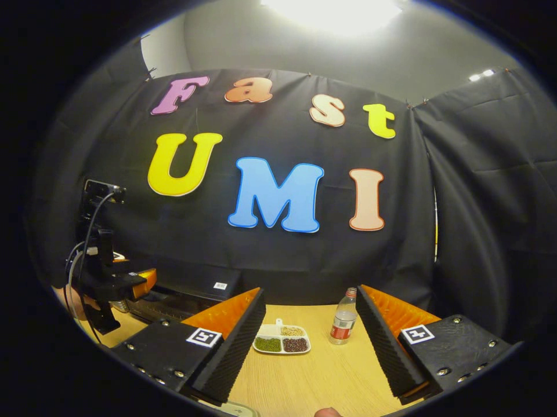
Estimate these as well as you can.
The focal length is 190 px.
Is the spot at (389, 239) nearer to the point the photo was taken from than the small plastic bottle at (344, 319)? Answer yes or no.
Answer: no
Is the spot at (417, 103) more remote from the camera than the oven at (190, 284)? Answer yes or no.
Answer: yes
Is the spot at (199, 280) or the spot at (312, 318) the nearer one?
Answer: the spot at (199, 280)
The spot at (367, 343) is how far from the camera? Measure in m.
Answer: 0.343 m
